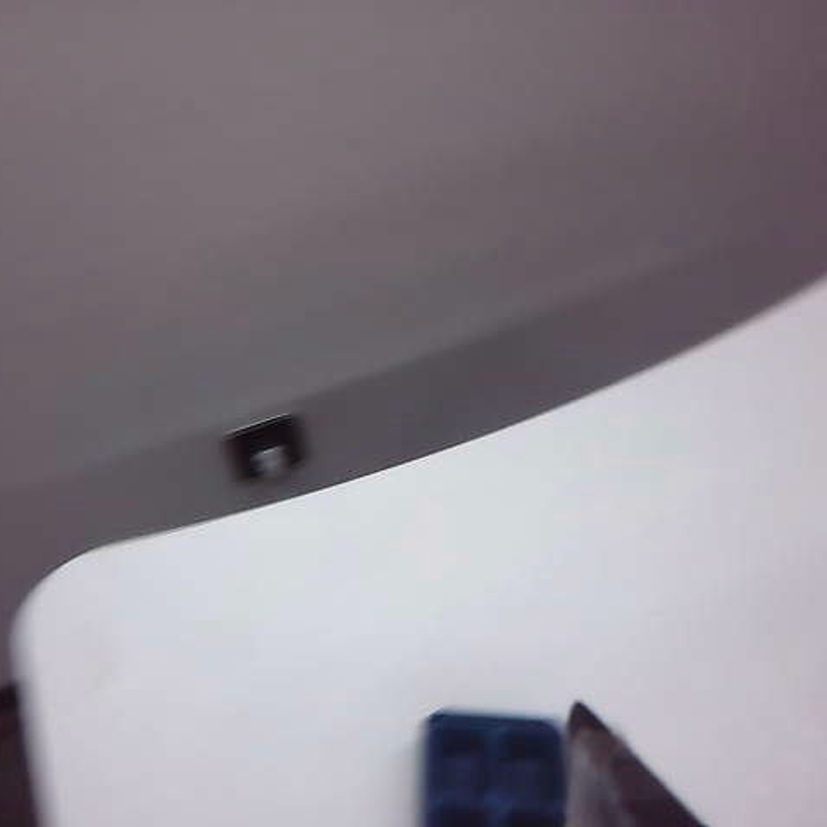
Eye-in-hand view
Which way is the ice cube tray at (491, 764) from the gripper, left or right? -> Right
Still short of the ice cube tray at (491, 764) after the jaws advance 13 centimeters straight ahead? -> Yes
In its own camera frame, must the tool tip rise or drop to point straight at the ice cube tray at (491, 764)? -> Down
